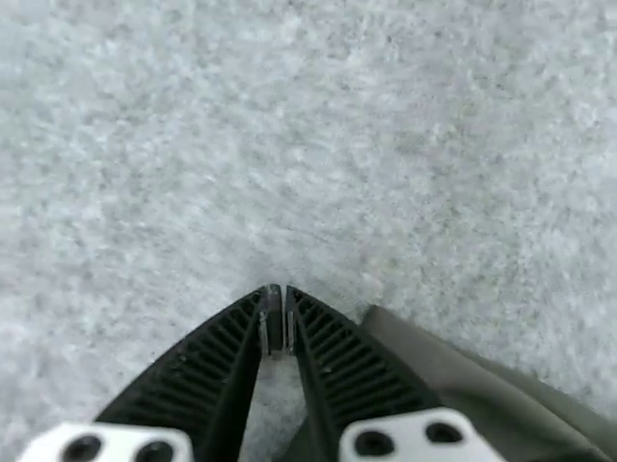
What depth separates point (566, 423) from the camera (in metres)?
0.154

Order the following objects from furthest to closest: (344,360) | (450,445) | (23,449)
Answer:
(23,449) → (344,360) → (450,445)

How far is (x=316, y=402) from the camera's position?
8.8cm

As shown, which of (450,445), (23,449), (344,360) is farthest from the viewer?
(23,449)

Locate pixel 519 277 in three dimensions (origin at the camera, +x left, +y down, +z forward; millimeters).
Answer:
(-74, 18, 148)

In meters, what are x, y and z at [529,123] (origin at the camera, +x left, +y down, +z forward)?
(-0.074, -0.032, 0.141)

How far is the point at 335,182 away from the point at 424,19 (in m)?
0.053

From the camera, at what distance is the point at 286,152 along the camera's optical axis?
12.4cm

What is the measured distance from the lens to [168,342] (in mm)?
124

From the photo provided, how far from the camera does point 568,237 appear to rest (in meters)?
0.150

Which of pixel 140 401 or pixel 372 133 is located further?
pixel 372 133

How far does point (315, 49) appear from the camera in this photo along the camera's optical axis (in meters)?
0.122

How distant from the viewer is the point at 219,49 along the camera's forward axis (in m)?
0.117

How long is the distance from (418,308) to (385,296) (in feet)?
0.041

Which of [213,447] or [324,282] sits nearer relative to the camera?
[213,447]

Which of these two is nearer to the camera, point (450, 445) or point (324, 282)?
point (450, 445)

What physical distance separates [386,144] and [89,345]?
10.1 centimetres

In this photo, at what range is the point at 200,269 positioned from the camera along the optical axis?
0.405ft

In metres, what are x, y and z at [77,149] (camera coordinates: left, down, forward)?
(0.056, -0.019, 0.113)

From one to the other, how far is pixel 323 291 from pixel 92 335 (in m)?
0.065

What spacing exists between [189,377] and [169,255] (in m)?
0.040

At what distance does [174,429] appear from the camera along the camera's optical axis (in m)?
0.075

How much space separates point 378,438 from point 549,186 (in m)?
0.111
